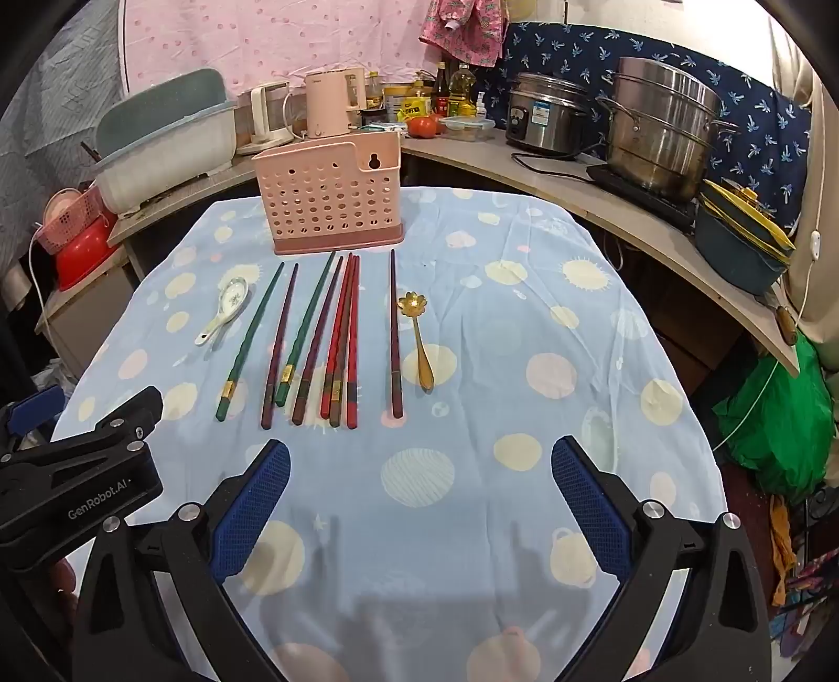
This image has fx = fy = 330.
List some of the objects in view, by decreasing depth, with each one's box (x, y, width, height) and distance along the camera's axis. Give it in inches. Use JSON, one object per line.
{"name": "red tomato", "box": [407, 116, 30, 22], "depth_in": 32.3}
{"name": "pink electric kettle", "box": [305, 67, 61, 71], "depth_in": 28.6}
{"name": "rice cooker", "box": [506, 72, 86, 84], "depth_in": 26.8}
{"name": "pink plastic basket", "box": [254, 132, 150, 122], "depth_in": 14.0}
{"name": "white ceramic spoon", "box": [195, 276, 53, 70], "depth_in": 13.3}
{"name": "gold spoon", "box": [398, 292, 36, 100], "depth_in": 12.7}
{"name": "red chopstick", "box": [347, 259, 13, 170], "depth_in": 10.1}
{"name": "red chopstick", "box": [390, 249, 13, 170], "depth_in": 9.9}
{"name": "green chopstick", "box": [275, 251, 61, 156], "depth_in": 9.8}
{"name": "red chopstick", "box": [329, 256, 30, 172], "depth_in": 9.8}
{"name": "green chopstick", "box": [216, 262, 68, 159], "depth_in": 9.7}
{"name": "red chopstick", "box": [292, 257, 51, 168], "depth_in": 9.4}
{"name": "red chopstick", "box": [261, 263, 38, 167], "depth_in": 9.1}

